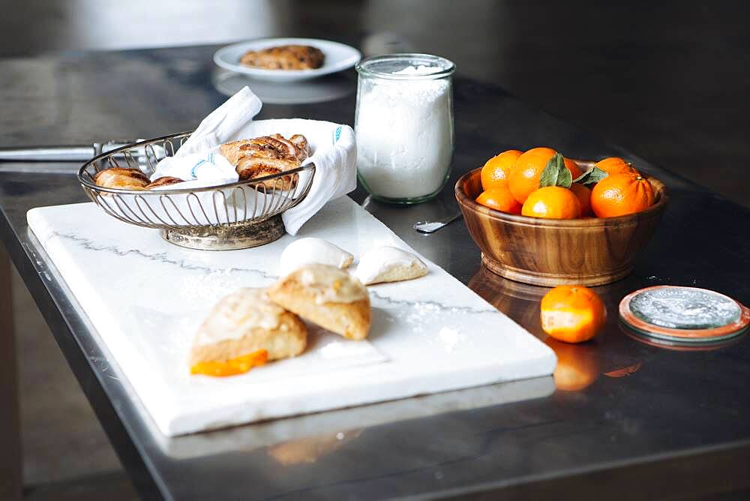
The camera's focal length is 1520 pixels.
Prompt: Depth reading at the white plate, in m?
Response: 2.17

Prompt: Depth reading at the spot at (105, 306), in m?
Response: 1.23

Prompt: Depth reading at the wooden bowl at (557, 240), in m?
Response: 1.26

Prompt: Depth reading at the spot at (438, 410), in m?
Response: 1.11

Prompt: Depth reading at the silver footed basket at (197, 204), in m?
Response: 1.31

